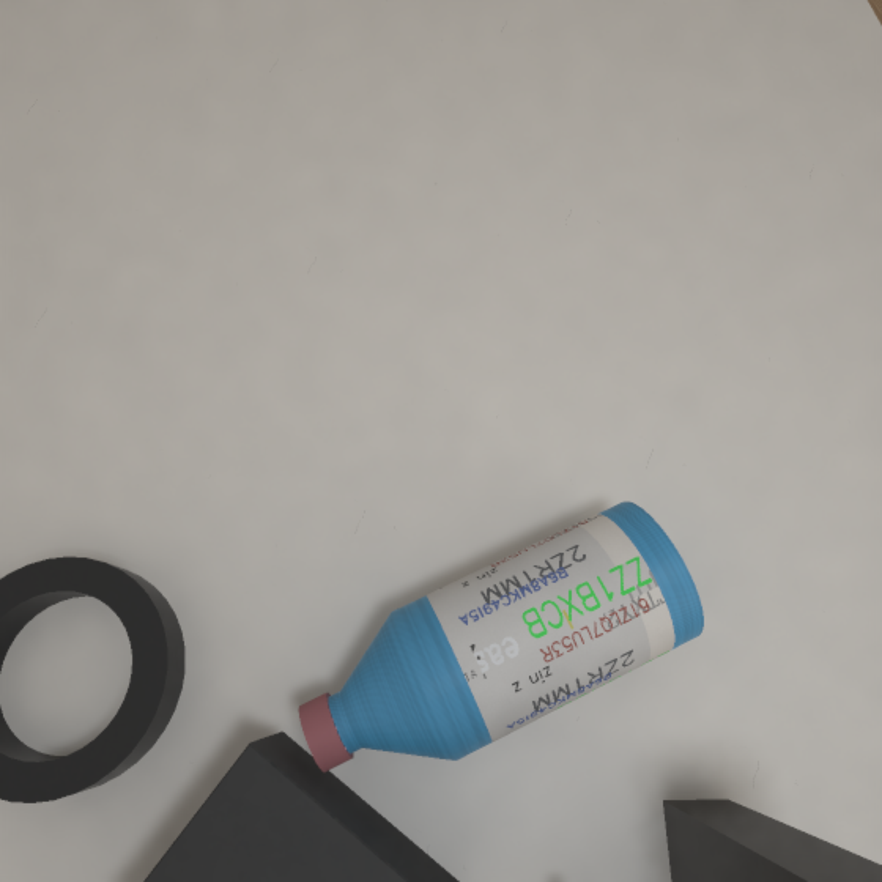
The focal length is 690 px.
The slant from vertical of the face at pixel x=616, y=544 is 62 deg.
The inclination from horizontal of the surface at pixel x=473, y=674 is 9 deg.
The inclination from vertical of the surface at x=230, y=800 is 90 deg.
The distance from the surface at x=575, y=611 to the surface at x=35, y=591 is 0.258 m.
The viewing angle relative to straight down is 19 deg.
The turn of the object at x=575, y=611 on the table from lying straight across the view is 25 deg.
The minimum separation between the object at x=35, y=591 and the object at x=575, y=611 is 0.067 m.
